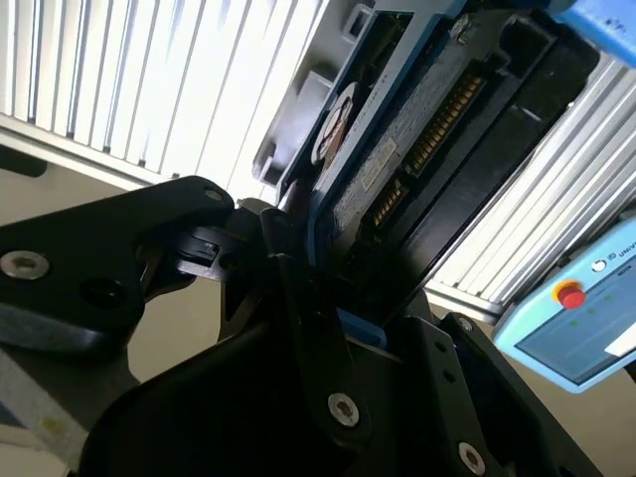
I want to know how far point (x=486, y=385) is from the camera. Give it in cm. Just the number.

10.3

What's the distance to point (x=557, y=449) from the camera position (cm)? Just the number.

8.5

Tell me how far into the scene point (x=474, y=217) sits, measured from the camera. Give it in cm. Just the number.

9.6

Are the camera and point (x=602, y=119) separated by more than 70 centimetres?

No.

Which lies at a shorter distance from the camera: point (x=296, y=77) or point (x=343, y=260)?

point (x=343, y=260)

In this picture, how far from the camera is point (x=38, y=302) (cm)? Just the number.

6.1

